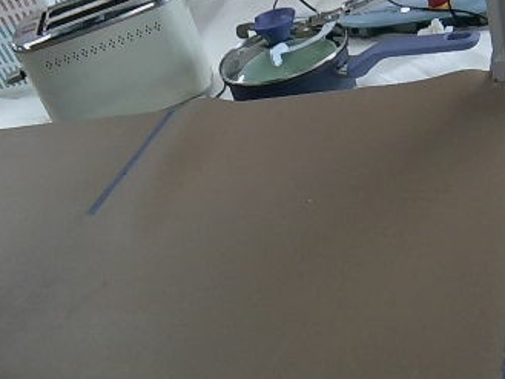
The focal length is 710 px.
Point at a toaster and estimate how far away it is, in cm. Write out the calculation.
Position in the image: (115, 51)
Opposite edges: (33, 83), (194, 26)
Apparent span = sqrt((194 - 33)^2 + (83 - 26)^2) = 171 px
Real span: about 23.8 cm
Depth = focal length * real span / apparent span = 710 * 23.8 / 171 = 98.8 cm
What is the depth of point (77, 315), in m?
0.567
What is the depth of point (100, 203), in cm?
70.5
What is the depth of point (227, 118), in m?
0.772
